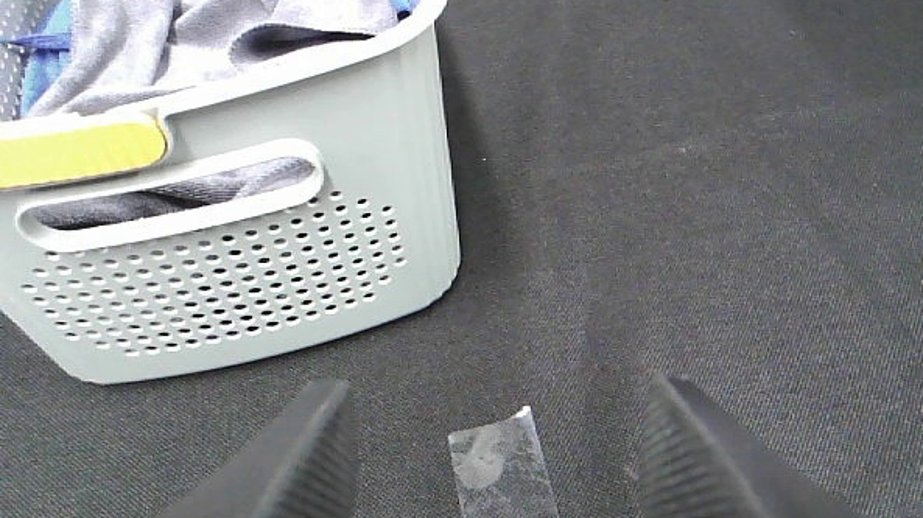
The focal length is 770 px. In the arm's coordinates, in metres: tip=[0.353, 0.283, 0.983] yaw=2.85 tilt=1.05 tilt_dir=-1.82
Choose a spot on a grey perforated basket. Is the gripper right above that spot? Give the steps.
Grey perforated basket: at (249, 257)
Where the gripper would land: below the picture
Gap right in the picture ≈ -0.121 m
Gap up in the picture ≈ 0.164 m
Picture right, in the arm's axes = (cos(yaw), sin(yaw)) = (cos(2.85), sin(2.85)) = (-0.958, 0.287)
Picture up, in the arm's axes = (-sin(yaw), cos(yaw)) = (-0.287, -0.958)
Move = gap right · picture right + gap up · picture up = -0.121 · (-0.958, 0.287) + 0.164 · (-0.287, -0.958) = (0.069, -0.192) m
Target = tip + move = (0.353, 0.283) + (0.069, -0.192) = (0.422, 0.091) m
Distance to move = √(0.069² + (-0.192)²) = 0.204 m
Lined up (within 0.02 m)? 0.204 ≥ 0.02, so no
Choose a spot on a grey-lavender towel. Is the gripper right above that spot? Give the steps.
Grey-lavender towel: at (234, 10)
Where the gripper would land: below the picture
Gap right in the picture ≈ -0.175 m
Gap up in the picture ≈ 0.369 m
Picture right, in the arm's axes = (cos(yaw), sin(yaw)) = (cos(2.85), sin(2.85)) = (-0.958, 0.287)
Picture up, in the arm's axes = (-sin(yaw), cos(yaw)) = (-0.287, -0.958)
Move = gap right · picture right + gap up · picture up = -0.175 · (-0.958, 0.287) + 0.369 · (-0.287, -0.958) = (0.062, -0.404) m
Target = tip + move = (0.353, 0.283) + (0.062, -0.404) = (0.415, -0.121) m
Distance to move = √(0.062² + (-0.404)²) = 0.409 m
Lined up (within 0.02 m)? 0.409 ≥ 0.02, so no
